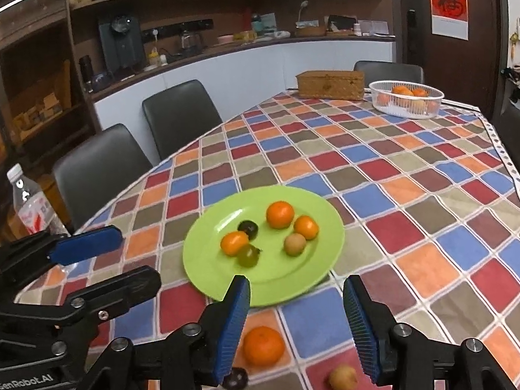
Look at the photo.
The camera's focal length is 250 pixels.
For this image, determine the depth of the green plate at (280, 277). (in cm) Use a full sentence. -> Seen from the camera, the green plate at (280, 277) lies at a depth of 29.2 centimeters.
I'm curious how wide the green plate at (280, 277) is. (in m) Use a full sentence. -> The real-world width of the green plate at (280, 277) is close to 0.216 meters.
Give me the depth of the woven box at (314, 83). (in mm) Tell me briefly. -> The depth of the woven box at (314, 83) is 890 millimeters.
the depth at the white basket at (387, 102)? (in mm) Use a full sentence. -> In camera coordinates, the white basket at (387, 102) has a depth of 708 millimeters.
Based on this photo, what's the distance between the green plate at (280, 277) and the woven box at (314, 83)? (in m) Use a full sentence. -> In the real scene, the green plate at (280, 277) and the woven box at (314, 83) are separated by 0.832 meters, point to point.
